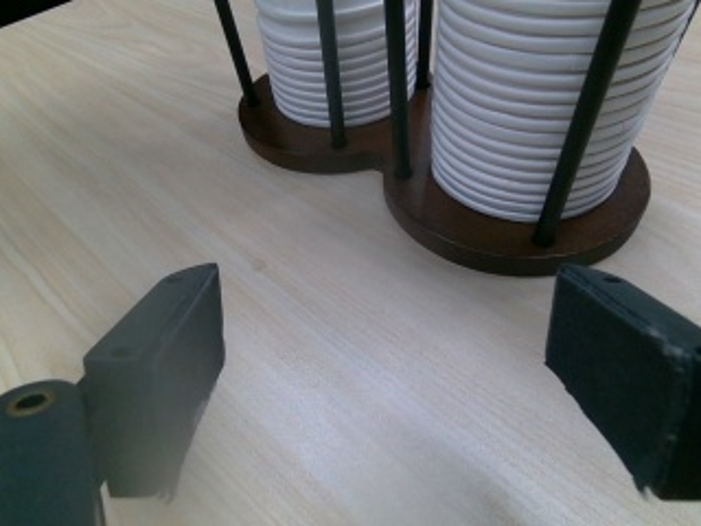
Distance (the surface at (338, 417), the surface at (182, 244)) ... 10.6 cm
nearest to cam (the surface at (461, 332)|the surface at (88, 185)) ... The surface at (461, 332)
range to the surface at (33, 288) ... 19.6 cm
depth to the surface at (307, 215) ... 20.9 cm
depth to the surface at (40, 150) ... 26.7 cm
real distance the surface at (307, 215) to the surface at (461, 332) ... 8.5 cm
